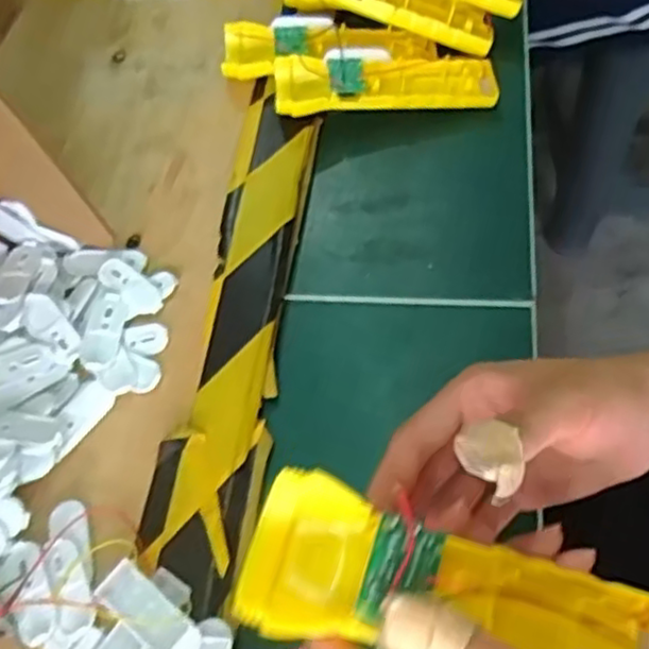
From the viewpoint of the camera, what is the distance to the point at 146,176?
52.1cm

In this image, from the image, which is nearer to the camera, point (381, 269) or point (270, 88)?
point (381, 269)

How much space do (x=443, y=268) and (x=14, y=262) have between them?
10.42 inches

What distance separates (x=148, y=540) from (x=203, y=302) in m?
0.140

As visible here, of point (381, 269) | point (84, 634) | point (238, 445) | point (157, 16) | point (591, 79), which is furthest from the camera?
point (591, 79)

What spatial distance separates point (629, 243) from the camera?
4.115ft

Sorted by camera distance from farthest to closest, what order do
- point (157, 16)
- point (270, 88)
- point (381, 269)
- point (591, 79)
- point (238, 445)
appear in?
point (591, 79)
point (157, 16)
point (270, 88)
point (381, 269)
point (238, 445)

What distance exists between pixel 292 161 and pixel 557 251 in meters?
0.895

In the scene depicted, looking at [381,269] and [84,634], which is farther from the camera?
[381,269]

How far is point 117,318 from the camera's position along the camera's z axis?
17.84 inches

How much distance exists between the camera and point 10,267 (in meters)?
0.463

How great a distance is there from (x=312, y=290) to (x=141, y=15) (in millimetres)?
307

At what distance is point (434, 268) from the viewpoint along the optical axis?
458 mm

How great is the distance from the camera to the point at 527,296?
43.8 centimetres

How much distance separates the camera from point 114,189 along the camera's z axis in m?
0.520

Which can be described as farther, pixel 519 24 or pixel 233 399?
pixel 519 24

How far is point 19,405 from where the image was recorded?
1.392ft

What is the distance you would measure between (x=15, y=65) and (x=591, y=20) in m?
0.648

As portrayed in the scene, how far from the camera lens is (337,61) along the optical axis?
50.8cm

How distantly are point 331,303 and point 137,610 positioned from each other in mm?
197

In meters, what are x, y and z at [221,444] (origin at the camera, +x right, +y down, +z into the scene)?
(-0.054, 0.064, 0.408)

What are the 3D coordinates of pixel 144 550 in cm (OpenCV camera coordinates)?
(-8.8, 11.3, 39.2)

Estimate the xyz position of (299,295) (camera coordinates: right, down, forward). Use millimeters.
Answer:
(-15, -19, 465)
